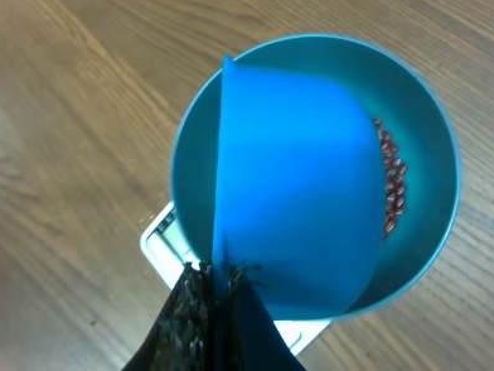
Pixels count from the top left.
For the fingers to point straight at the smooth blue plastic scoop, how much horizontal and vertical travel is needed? Right 1.8 cm; up 1.3 cm
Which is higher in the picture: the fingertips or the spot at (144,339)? The fingertips
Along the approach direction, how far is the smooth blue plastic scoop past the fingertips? 1.2 cm
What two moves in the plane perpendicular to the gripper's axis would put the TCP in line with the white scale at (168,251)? Left 4.9 cm; down 15.8 cm
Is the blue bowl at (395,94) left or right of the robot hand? Right
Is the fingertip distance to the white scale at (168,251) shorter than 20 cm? No
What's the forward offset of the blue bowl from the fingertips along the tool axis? 17.6 cm
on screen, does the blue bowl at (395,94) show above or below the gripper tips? Above
